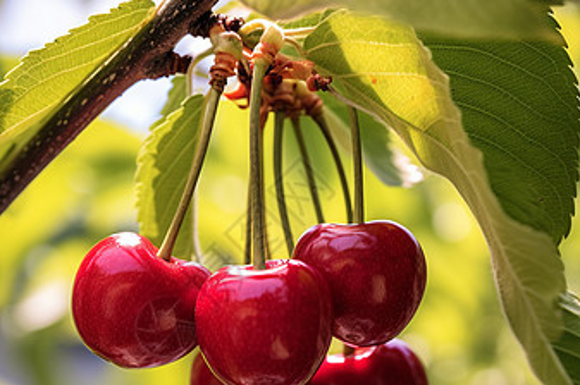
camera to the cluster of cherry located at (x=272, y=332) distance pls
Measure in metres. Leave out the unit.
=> 0.23
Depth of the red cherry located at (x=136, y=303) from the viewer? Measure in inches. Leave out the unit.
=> 9
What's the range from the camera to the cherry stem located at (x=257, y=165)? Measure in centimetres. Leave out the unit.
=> 24
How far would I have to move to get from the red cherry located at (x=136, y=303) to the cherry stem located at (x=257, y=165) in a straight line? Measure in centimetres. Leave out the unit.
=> 3
